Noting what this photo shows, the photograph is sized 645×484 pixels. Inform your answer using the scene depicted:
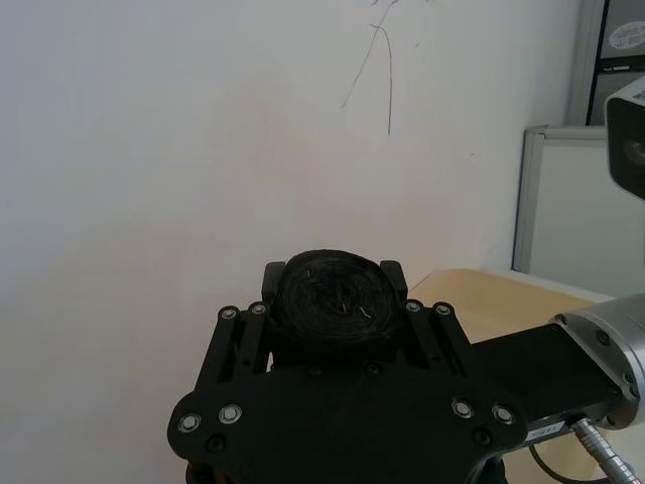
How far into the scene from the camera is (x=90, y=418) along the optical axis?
0.272 meters

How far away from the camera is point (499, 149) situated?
2.248ft

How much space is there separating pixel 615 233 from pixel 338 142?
64.9cm

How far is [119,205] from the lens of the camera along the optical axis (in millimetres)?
255

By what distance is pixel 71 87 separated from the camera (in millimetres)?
221

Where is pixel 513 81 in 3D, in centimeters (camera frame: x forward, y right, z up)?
(66.2, 32.0, 27.8)

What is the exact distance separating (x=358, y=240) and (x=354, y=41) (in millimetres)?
202

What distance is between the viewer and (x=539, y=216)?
81.6 centimetres

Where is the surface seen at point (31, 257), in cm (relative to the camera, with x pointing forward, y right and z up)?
(22.7, -16.8, -0.6)

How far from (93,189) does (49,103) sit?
5.1 cm

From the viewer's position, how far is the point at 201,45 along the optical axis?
26.7cm

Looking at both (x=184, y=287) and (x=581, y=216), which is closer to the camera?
(x=184, y=287)

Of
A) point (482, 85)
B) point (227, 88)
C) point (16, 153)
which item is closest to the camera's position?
point (16, 153)

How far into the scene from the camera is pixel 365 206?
444 mm

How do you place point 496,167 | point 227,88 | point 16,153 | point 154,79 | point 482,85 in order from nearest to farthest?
point 16,153 < point 154,79 < point 227,88 < point 482,85 < point 496,167

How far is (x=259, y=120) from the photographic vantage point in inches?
12.45

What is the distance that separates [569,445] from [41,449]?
457 millimetres

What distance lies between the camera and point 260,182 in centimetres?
33.2

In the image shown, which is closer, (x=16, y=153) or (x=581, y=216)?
(x=16, y=153)

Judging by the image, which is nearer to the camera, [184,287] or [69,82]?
[69,82]

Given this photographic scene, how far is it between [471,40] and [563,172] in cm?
38.2

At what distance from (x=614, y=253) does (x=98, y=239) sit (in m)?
0.861

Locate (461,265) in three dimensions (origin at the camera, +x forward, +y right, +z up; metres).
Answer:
(0.672, 0.233, -0.032)
